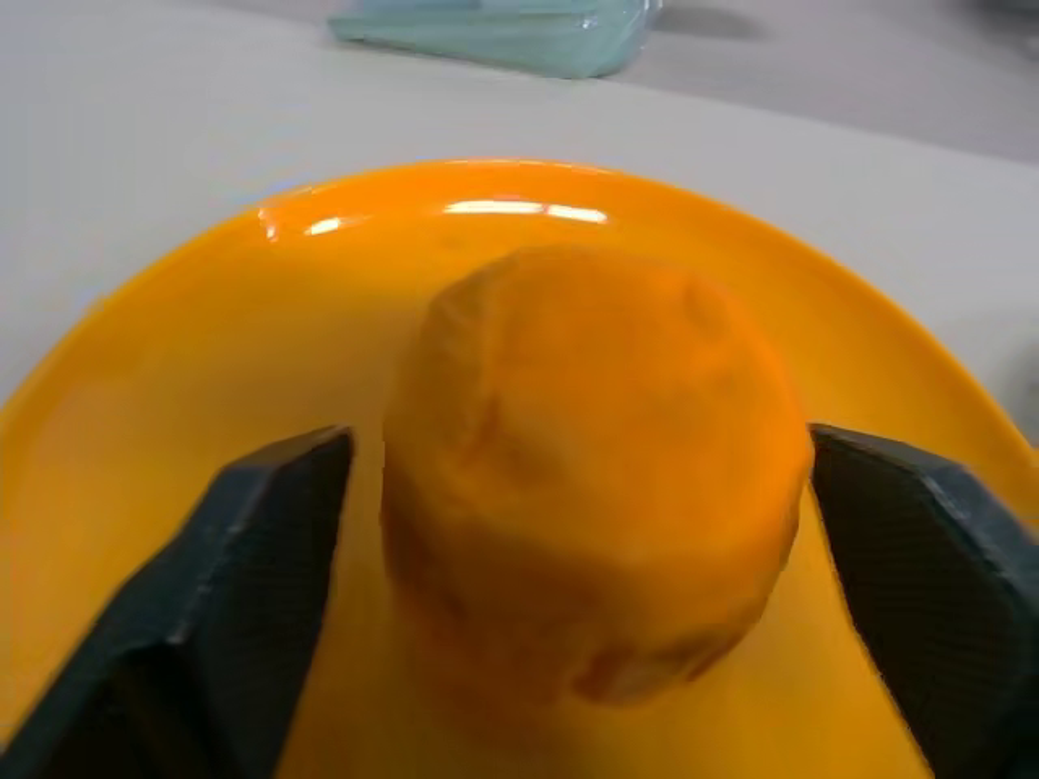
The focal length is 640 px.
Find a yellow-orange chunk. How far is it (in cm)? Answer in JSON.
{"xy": [591, 487], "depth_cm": 6.8}
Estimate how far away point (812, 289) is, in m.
0.173
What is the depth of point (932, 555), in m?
0.069
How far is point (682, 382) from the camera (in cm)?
7.7
